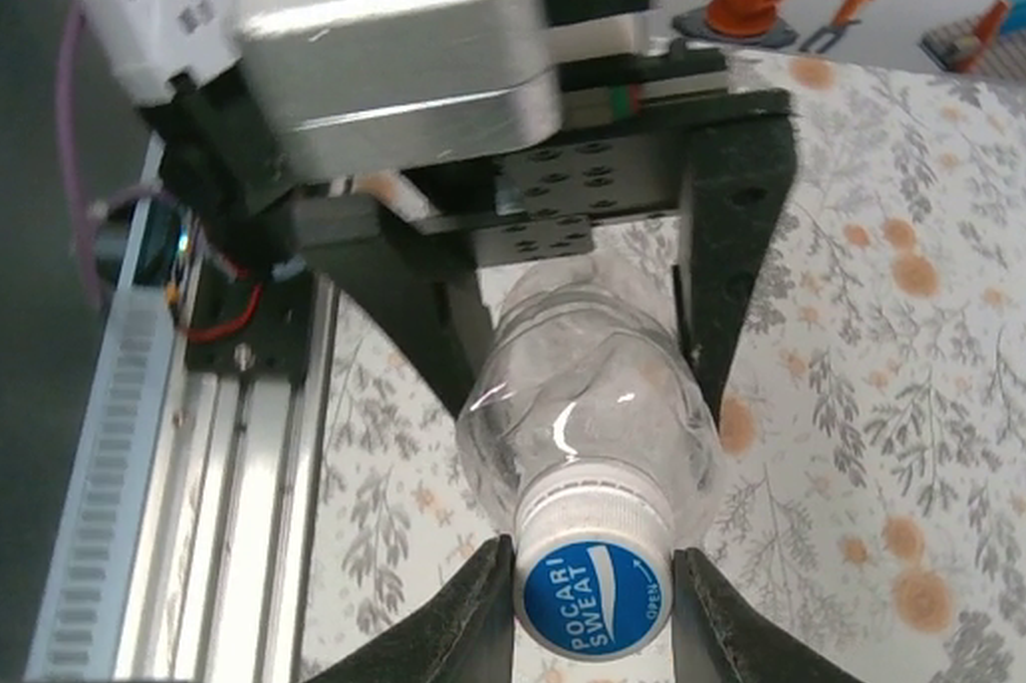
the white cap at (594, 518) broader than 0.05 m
no
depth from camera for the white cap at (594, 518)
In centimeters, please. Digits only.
13.7
